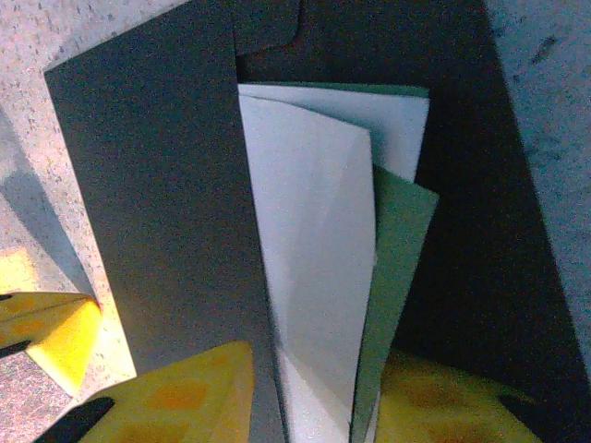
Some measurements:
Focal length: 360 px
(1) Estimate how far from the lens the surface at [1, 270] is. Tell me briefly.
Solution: It's roughly 27 cm from the lens.
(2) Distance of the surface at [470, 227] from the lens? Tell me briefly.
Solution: I'd say 7 cm.
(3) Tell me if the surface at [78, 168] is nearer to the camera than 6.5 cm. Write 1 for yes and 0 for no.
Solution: 0
